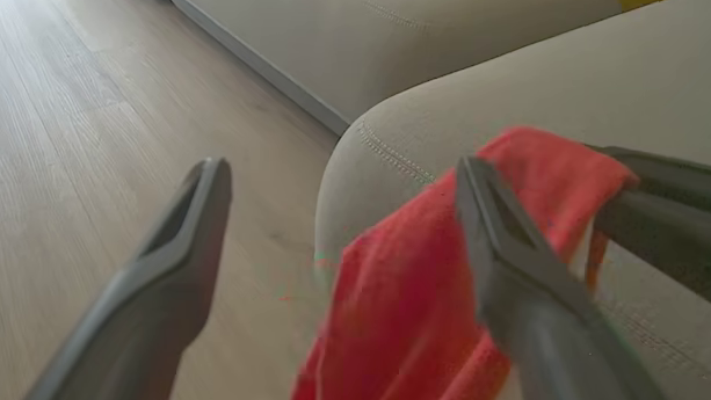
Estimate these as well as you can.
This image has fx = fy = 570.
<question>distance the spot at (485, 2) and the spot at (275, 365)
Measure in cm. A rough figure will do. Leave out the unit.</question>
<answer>64</answer>
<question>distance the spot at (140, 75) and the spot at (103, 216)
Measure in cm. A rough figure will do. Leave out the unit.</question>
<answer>53</answer>
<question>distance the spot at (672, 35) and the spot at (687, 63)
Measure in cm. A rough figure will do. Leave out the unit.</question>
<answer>11</answer>
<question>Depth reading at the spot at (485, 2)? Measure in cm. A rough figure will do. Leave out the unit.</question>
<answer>90</answer>
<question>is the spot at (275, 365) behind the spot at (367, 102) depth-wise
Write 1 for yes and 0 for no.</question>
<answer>0</answer>
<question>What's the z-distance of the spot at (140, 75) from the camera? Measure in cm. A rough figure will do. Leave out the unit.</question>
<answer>138</answer>
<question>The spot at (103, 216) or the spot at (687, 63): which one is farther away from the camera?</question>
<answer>spot at (103, 216)</answer>
